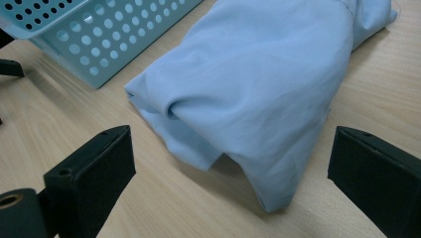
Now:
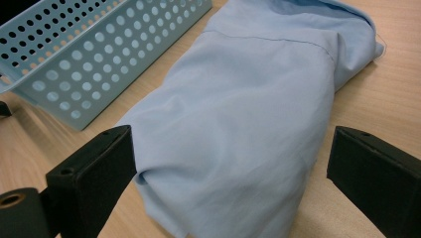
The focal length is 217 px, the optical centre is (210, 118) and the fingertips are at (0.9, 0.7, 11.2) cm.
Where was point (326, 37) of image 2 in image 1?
out of view
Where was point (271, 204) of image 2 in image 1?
[296, 128]
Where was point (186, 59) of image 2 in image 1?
[206, 19]
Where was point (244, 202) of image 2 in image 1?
[272, 123]
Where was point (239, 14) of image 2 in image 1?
out of view
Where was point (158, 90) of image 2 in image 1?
[176, 49]
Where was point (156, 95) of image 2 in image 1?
[176, 51]
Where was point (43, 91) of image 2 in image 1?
[65, 42]
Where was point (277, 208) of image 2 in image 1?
[300, 133]
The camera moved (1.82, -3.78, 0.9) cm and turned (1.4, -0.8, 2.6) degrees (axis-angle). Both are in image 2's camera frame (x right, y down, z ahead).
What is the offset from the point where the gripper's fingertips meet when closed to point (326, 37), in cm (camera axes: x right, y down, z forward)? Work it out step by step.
Same point in image 1: out of view, so can't triangulate
Estimated depth: about 16.2 cm
Right of the camera: about 8.8 cm
Down from the camera: about -6.2 cm
From the fingertips = (right, down, depth) - fingertips = (8.8, -6.2, 16.2) - (0.9, 0.7, 11.2) = (7.9, -6.9, 5.0) cm
If I closed now, would that point be between the fingertips? no
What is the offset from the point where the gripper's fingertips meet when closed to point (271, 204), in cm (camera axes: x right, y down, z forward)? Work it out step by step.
Same point in image 1: (296, 128)
Lens distortion: small
Corrected for the turn = (296, 128) rotated by (-1.4, 0.8, -2.6) degrees = (300, 129)
Shift in y = 129 - 204 = -75 px
Pixels from centre = 129 - 118 = 11 px
Depth = (focal length * move down - pixels from centre * move ahead) / shift = (217 * (-3.78) - 11 * 0.9) / (-75) = (-820.26 - 9.9) / (-75) = -830.16 / (-75) = 11.1 cm
Right of the camera = (x - centre x) * depth / focal length = (271 - 210) * 11.1 / 217 = 3.1 cm
Down from the camera = (y - centre y) * depth / focal length = (204 - 118) * 11.1 / 217 = 4.4 cm
From the fingertips = (right, down, depth) - fingertips = (3.1, 4.4, 11.1) - (0.9, 0.7, 11.2) = (2.2, 3.7, -0.1) cm
If I closed now, would that point be between the fingertips? no
